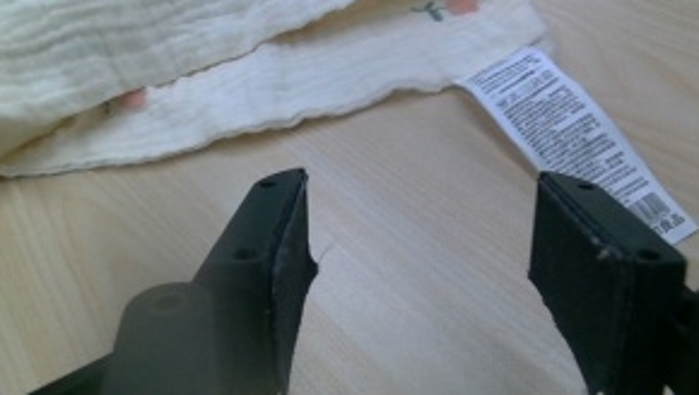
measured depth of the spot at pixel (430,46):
8.4 inches.
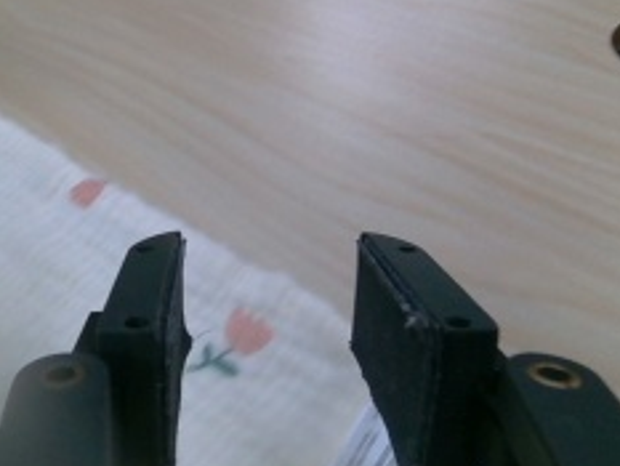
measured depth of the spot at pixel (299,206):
8.7 inches.
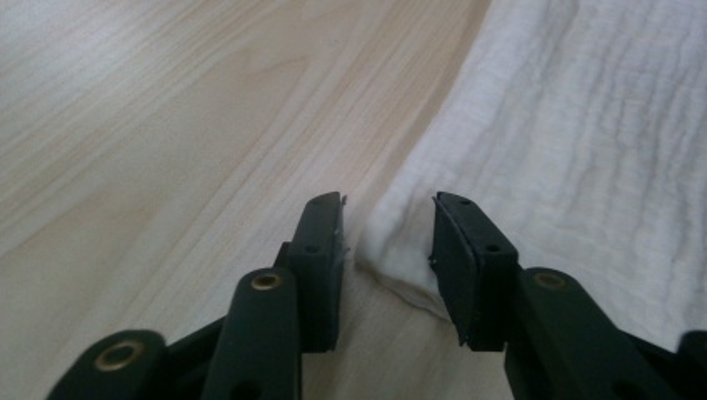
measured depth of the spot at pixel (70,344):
3.7 inches.
